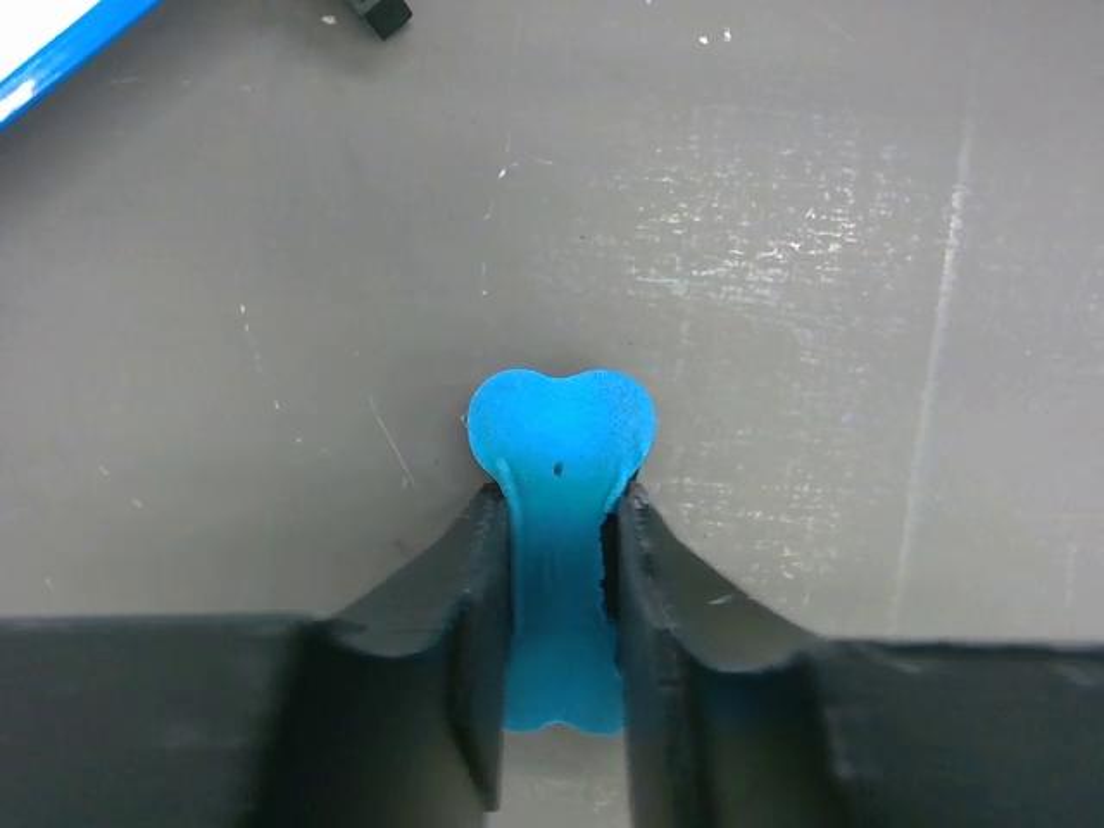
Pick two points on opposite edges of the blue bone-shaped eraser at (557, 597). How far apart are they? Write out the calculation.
Real size ≈ 6.8 cm
Edge pixels: (555, 721), (562, 377)
Size in pixels = √((562 − 555)² + (721 − 377)²) = 344 px
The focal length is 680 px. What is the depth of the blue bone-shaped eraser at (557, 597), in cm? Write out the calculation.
Depth = focal length × real size / size in pixels = 680 × 6.8 / 344 = 13.4 cm
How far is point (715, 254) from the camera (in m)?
0.149
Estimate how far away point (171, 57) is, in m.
0.150
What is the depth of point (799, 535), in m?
0.151
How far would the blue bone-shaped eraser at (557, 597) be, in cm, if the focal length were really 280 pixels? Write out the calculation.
Depth = focal length × real size / size in pixels = 280 × 6.8 / 344 = 5.5 cm
